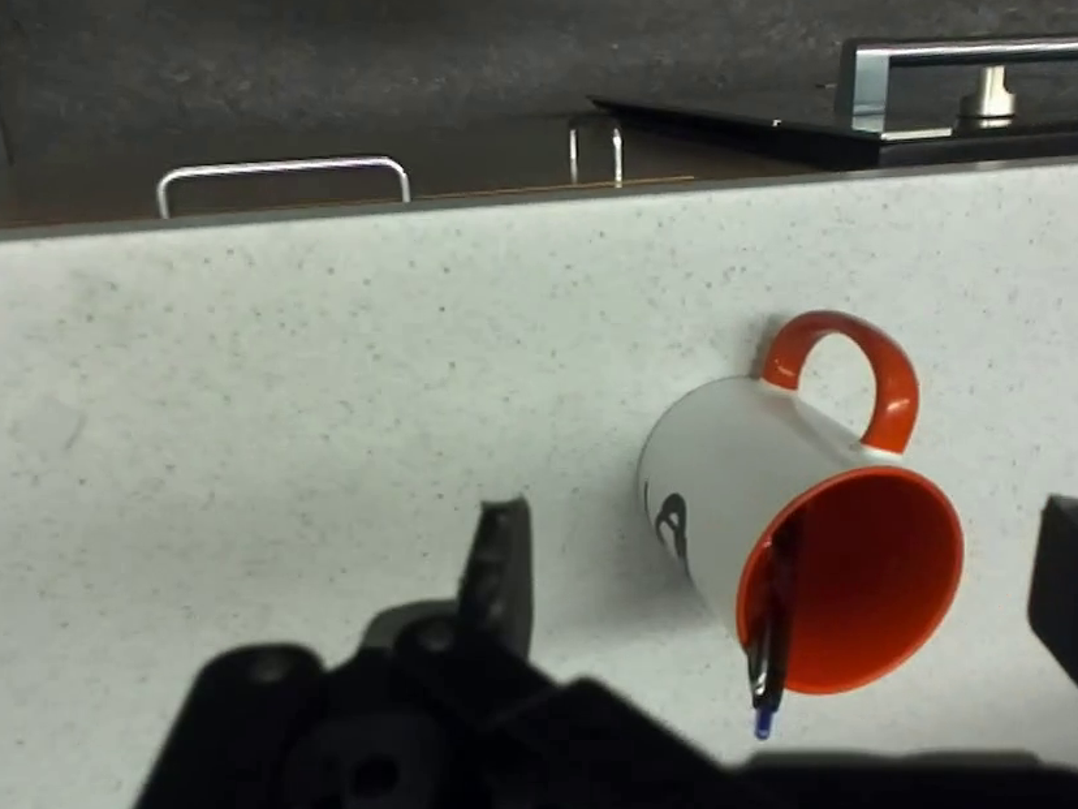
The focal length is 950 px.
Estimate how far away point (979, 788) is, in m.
0.093
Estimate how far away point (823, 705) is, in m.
0.459
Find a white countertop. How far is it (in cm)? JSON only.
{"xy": [147, 404], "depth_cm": 32.6}
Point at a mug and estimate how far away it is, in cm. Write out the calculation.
Position in the image: (741, 463)
Opposite edges: (745, 375), (896, 668)
Size in pixels = √((896 − 745)² + (668 − 375)²) = 330 px
Physical size ≈ 12.1 cm
Distance = focal length × physical size / size in pixels = 950 × 12.1 / 330 = 34.8 cm
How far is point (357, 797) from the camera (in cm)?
11.4
